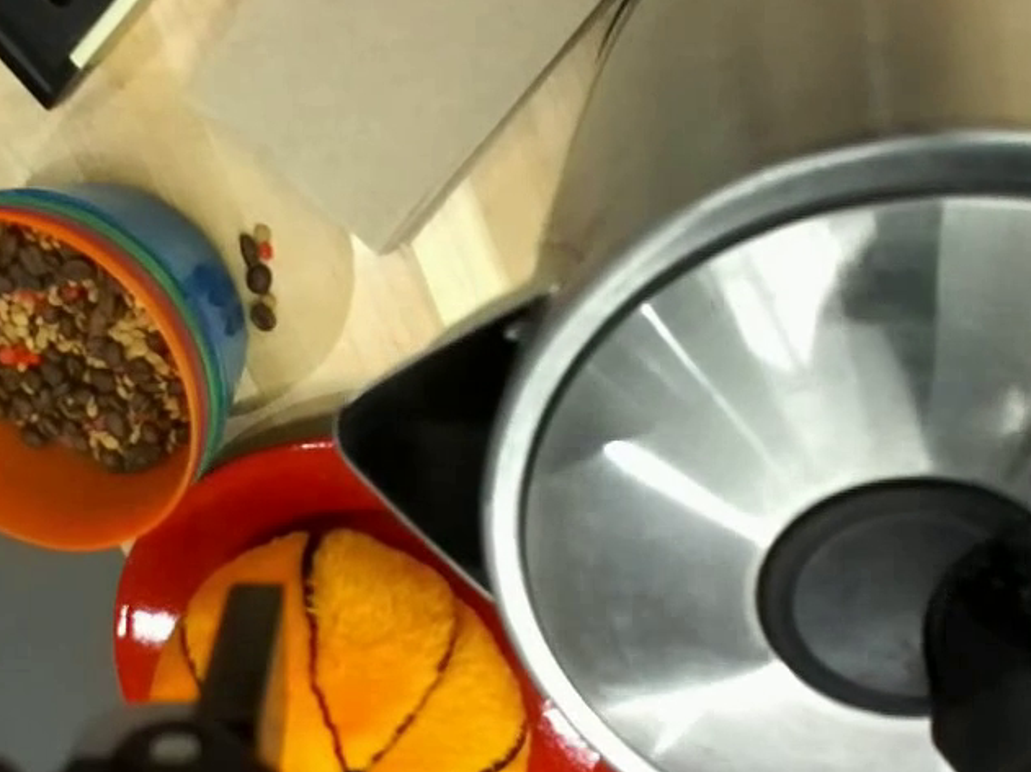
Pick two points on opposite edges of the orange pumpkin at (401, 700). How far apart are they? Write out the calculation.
Actual size ≈ 13.1 cm
Opposite edges: (200, 586), (525, 771)
Apparent size = √((525 − 200)² + (771 − 586)²) = 374 px
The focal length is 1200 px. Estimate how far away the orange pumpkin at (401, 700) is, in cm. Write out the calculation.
Depth = focal length × actual size ÷ apparent size = 1200 × 13.1 ÷ 374 = 42.0 cm
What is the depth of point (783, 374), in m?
0.151
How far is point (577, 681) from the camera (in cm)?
18.9
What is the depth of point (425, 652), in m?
0.395
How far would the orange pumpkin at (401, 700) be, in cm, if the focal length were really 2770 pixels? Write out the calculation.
Depth = focal length × actual size ÷ apparent size = 2770 × 13.1 ÷ 374 = 97.0 cm
